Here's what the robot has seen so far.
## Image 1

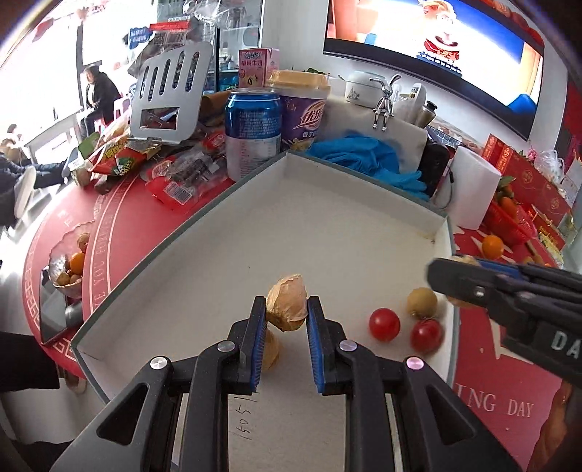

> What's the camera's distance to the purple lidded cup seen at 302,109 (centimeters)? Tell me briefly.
The purple lidded cup seen at 302,109 sits about 22.2 centimeters away.
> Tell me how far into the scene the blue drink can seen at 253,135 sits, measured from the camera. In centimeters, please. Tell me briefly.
I'd say 20.6 centimeters.
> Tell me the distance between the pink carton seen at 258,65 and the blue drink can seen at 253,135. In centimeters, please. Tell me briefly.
Roughly 12.0 centimeters.
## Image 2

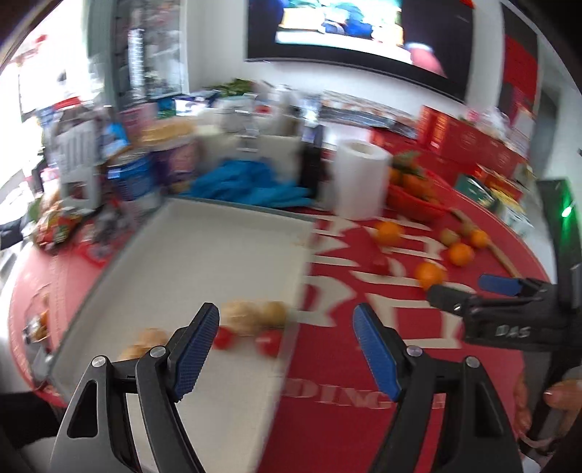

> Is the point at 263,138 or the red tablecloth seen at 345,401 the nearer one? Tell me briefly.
The red tablecloth seen at 345,401 is closer.
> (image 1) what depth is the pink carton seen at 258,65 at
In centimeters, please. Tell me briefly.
Looks like 21.7 centimeters.
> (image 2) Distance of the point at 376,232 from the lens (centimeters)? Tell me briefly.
Estimated at 26.9 centimeters.
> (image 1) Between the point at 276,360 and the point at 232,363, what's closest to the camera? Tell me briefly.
Pretty sure it's the point at 232,363.
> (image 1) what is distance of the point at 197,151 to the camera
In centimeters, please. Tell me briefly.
About 25.3 centimeters.
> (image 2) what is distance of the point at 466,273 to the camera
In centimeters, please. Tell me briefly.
The camera is 24.5 centimeters from the point at 466,273.
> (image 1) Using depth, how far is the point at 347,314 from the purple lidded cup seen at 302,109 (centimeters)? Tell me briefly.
I'd say 22.1 centimeters.
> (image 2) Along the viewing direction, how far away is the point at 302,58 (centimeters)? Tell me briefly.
About 126.3 centimeters from the camera.
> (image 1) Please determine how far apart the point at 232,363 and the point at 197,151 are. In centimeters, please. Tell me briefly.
Looks like 26.4 centimeters.
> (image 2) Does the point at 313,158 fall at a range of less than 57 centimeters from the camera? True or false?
true
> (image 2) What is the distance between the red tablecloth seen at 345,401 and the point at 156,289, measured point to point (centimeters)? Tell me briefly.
The distance is about 21.5 centimeters.
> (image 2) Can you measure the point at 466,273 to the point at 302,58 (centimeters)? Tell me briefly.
The distance is about 181.7 centimeters.
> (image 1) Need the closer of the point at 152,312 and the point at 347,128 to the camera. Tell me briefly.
The nearer one is the point at 152,312.
